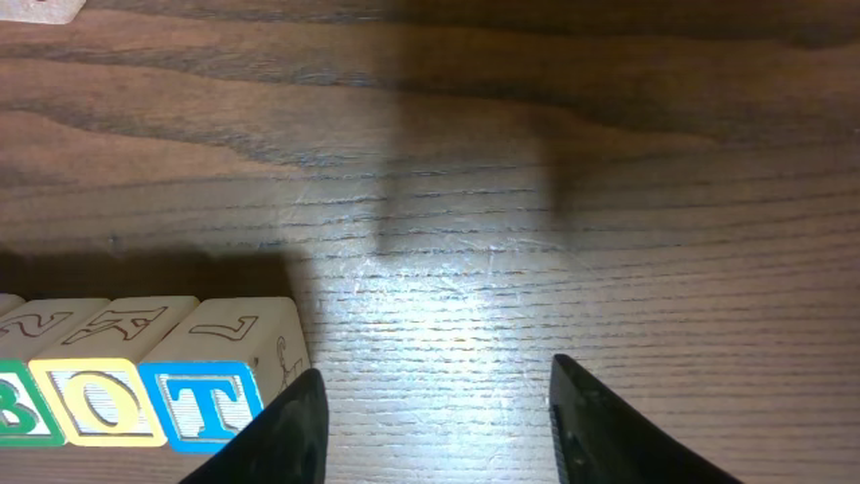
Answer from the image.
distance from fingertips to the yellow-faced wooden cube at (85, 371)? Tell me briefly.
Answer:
About 87 millimeters from the yellow-faced wooden cube at (85, 371).
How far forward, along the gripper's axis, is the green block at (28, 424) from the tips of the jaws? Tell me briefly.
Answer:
Estimated 14 millimeters.
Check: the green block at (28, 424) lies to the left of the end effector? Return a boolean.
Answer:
True
